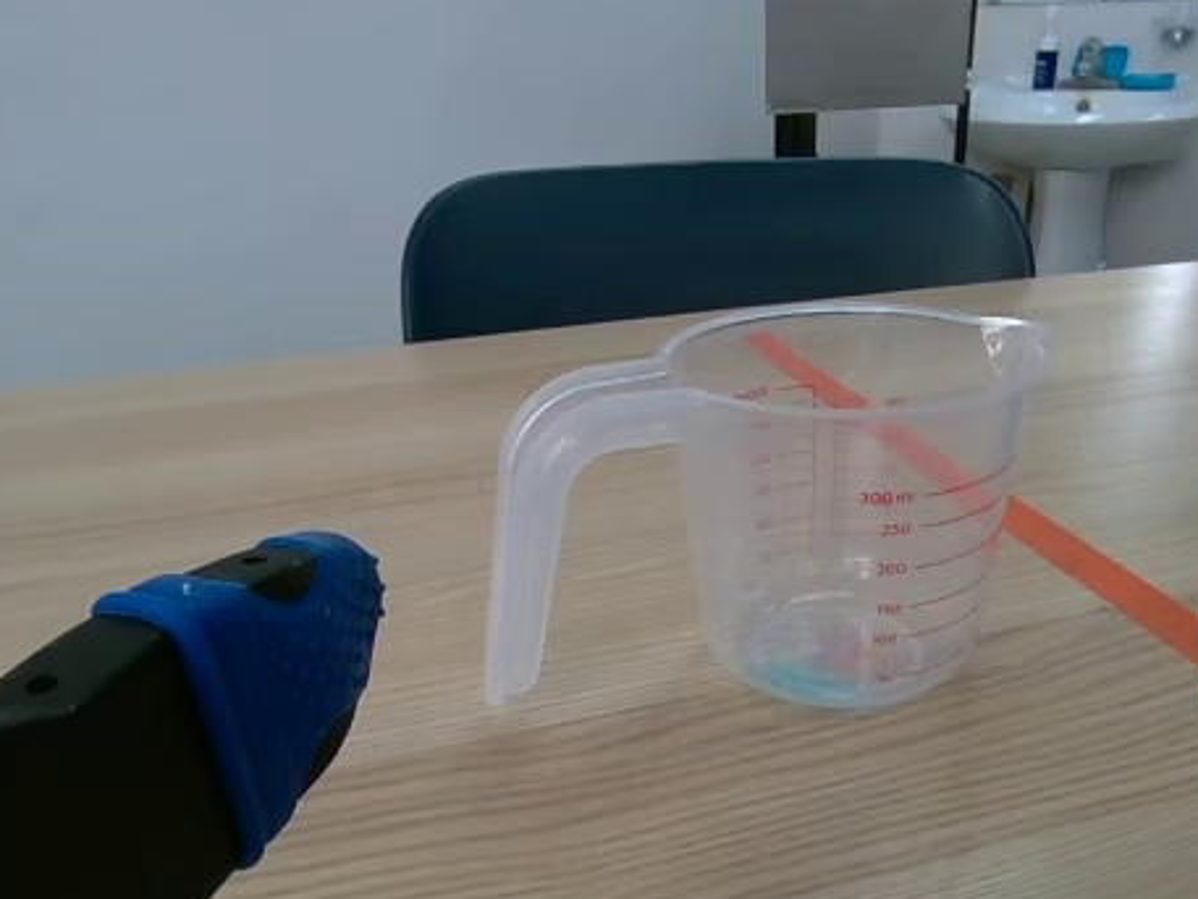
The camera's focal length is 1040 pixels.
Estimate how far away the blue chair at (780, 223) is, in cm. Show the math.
Real span ≈ 43.3 cm
Opposite edges: (403, 263), (1010, 199)
Apparent span = sqrt((1010 - 403)^2 + (263 - 199)^2) = 610 px
Distance from the camera = focal length * real span / apparent span = 1040 * 43.3 / 610 = 73.8 cm
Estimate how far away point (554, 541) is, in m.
0.253
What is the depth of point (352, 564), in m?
0.108
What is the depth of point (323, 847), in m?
0.230
